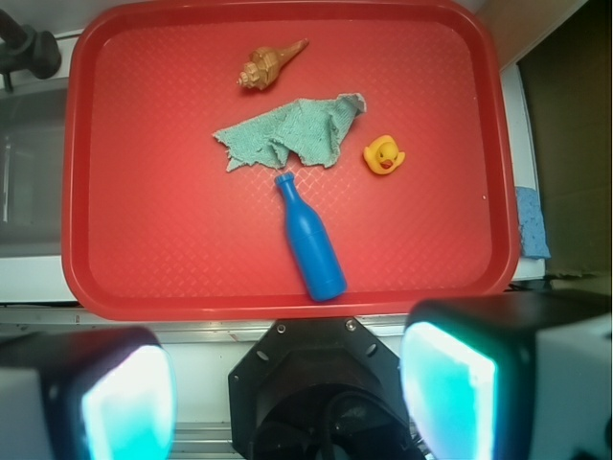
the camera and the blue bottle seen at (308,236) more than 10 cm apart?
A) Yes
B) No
A)
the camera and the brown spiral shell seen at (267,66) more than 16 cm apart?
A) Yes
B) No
A)
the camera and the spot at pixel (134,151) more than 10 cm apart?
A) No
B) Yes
B)
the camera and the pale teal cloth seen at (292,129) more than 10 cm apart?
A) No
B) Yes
B)
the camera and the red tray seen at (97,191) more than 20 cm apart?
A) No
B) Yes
B)
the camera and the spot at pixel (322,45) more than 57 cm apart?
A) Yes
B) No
B)
